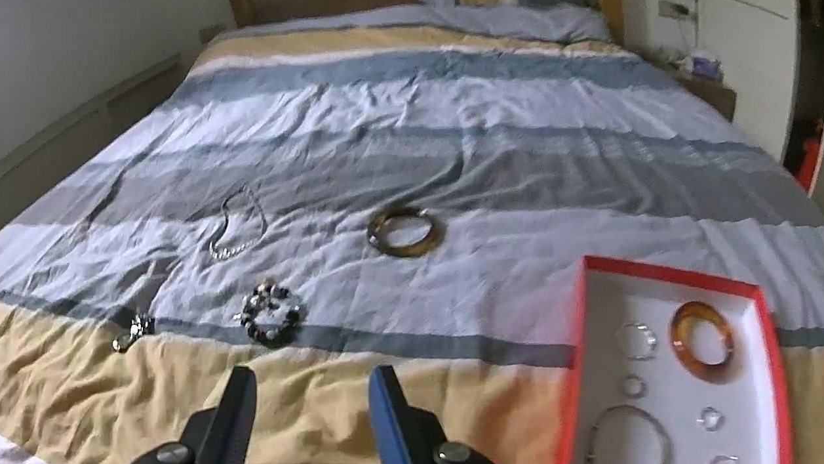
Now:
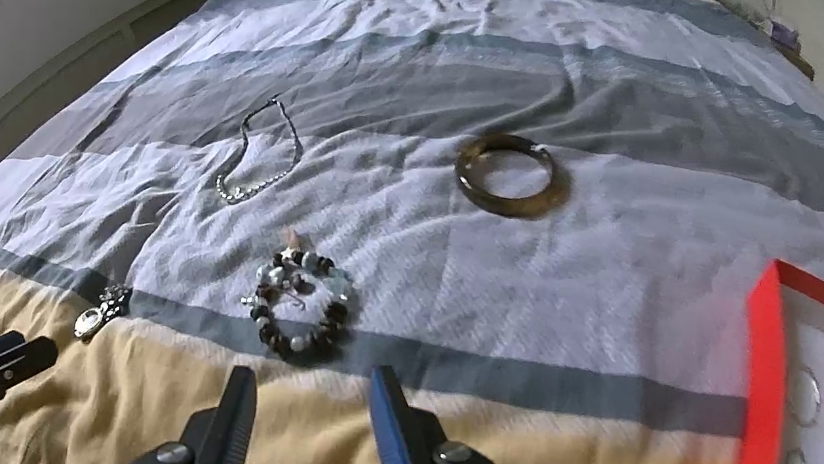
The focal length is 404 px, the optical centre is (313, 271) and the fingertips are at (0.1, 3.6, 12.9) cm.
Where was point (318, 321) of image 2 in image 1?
[282, 322]
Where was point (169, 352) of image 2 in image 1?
[189, 348]
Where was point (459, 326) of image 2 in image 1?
[364, 318]
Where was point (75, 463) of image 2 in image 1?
[125, 420]
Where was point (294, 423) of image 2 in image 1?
[270, 376]
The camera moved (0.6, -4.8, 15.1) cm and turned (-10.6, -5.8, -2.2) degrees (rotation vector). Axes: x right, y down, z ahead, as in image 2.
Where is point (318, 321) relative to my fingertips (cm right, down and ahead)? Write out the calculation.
In image 1: (282, 322)
Lens distortion: small
Corrected for the turn = (282, 322) rotated by (10.6, 5.8, 2.2) degrees = (323, 246)
Parallax in y = 246 - 321 = -75 px
Pixels from centre = 246 - 271 = -25 px
Depth = (focal length × move down - pixels from centre × move ahead) / parallax = (404 × (-4.8) - (-25) × 15.1) / (-75) = (-1939.2 - (-377.5)) / (-75) = -1561.7 / (-75) = 20.8 cm
Right of the camera = (x - centre x) × depth / focal length = (318 - 313) × 20.8 / 404 = 0.3 cm
Down from the camera = (y - centre y) × depth / focal length = (321 - 271) × 20.8 / 404 = 2.6 cm
From the fingertips = (right, down, depth) - fingertips = (0.3, 2.6, 20.8) - (0.1, 3.6, 12.9) = (0.2, -1.0, 7.9) cm
Between the fingers? no
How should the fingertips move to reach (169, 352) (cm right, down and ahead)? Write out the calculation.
In image 1: (189, 348)
Lens distortion: small
Corrected for the turn = (189, 348) rotated by (10.6, 5.8, 2.2) degrees = (233, 268)
Parallax in y = 268 - 352 = -84 px
Pixels from centre = 268 - 271 = -3 px
Depth = (focal length × move down - pixels from centre × move ahead) / parallax = (404 × (-4.8) - (-3) × 15.1) / (-84) = (-1939.2 - (-45.3)) / (-84) = -1893.9 / (-84) = 22.5 cm
Right of the camera ≈ -8.5 cm
Down from the camera ≈ 4.8 cm
From the fingertips = (right, down, depth) - fingertips = (-8.5, 4.8, 22.5) - (0.1, 3.6, 12.9) = (-8.6, 1.2, 9.6) cm
Between the fingers? no
